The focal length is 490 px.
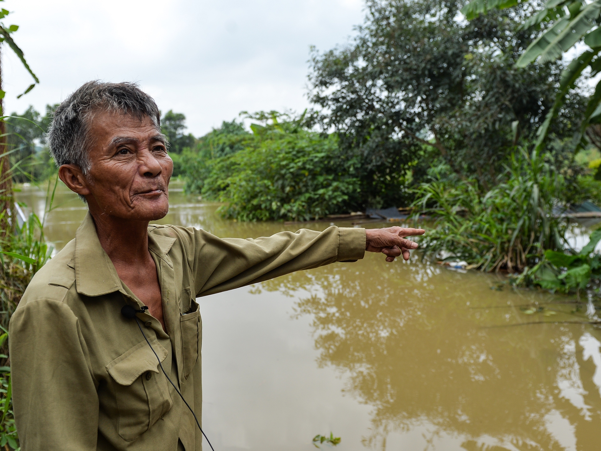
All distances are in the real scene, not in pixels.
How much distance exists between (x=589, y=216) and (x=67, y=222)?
10599 mm

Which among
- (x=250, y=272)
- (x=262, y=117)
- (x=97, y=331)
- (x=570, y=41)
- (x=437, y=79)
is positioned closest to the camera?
(x=97, y=331)

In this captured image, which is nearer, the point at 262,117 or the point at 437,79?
the point at 437,79

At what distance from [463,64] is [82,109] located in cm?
840

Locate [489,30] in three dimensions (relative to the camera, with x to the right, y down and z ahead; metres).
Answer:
(3.45, -3.56, 8.89)

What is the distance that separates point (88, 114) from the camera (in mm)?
1149

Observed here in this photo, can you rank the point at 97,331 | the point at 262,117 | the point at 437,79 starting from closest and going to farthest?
the point at 97,331, the point at 437,79, the point at 262,117

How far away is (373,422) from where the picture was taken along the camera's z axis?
8.48 ft

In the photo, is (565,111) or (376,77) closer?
(565,111)

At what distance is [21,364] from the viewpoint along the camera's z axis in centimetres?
93

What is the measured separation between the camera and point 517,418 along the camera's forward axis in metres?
2.58

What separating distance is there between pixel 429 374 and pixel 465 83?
7819 mm

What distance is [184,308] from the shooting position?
4.42ft

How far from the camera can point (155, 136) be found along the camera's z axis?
1.21 metres

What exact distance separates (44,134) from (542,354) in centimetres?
331

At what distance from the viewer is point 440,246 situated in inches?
237

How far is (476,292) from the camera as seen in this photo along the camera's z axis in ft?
15.6

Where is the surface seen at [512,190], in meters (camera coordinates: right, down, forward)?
(2.21, -0.37, 5.08)

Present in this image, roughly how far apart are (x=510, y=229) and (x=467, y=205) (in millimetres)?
681

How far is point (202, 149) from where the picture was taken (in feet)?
64.0

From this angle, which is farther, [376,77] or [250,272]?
[376,77]

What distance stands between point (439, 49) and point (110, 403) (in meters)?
9.34

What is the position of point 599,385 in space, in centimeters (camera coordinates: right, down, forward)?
(178, 96, 291)
